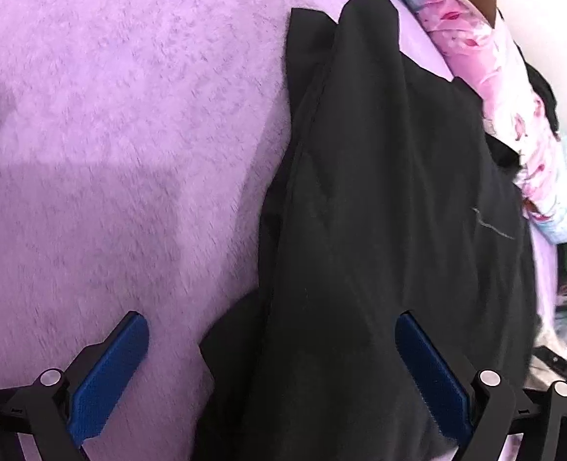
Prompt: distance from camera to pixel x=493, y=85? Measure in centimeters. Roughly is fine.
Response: 45

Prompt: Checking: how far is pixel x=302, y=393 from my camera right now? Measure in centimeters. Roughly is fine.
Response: 11

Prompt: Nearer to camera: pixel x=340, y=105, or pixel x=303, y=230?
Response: pixel x=303, y=230

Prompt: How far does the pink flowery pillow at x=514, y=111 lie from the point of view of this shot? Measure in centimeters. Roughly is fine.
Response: 48

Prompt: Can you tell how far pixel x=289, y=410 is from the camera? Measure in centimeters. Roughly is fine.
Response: 11

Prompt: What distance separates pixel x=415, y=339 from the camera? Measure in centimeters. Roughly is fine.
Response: 10

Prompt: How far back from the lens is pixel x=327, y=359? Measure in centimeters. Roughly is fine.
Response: 12

